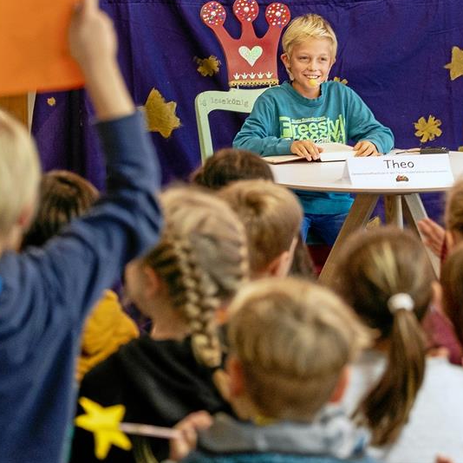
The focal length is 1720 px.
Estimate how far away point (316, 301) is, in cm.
248.4
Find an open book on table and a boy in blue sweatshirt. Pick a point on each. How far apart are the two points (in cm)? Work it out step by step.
Open book on table: pixel (326, 154), depth ≈ 415.1 cm
Boy in blue sweatshirt: pixel (313, 119), depth ≈ 444.9 cm
Gap across the image ≈ 8.9 cm
Depth gap = 444.9 - 415.1 = 29.8 cm
Total distance = √(gap across the image² + depth gap²) = √(8.9² + 29.8²) = 31.1 cm
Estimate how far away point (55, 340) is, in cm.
251.2
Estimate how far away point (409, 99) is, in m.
5.192
